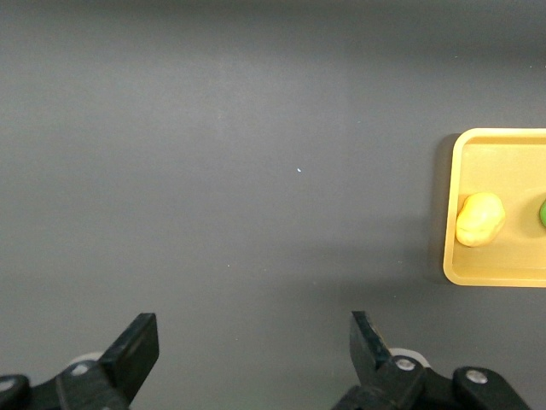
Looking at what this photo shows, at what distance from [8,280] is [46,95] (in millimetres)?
359

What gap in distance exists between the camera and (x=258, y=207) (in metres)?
0.588

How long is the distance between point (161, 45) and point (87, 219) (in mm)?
338

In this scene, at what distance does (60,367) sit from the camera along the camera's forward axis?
2.139 ft

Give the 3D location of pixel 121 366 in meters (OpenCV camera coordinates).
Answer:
(-0.055, 0.056, 0.116)

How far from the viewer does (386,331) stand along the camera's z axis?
2.003ft

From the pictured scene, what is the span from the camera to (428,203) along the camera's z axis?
1.883ft

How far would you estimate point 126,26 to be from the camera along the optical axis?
55.4cm

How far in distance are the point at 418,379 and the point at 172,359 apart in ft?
2.098

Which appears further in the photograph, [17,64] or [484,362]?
[484,362]

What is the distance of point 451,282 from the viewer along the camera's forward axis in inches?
23.30

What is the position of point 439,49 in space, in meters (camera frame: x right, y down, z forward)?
(0.269, -0.261, 0.537)

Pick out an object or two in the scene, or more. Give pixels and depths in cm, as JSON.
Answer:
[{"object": "tray", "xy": [451, 255], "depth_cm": 56.0}]

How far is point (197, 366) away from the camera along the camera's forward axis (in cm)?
63.8

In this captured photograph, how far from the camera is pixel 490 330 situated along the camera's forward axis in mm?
601

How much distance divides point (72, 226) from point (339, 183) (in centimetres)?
49.4
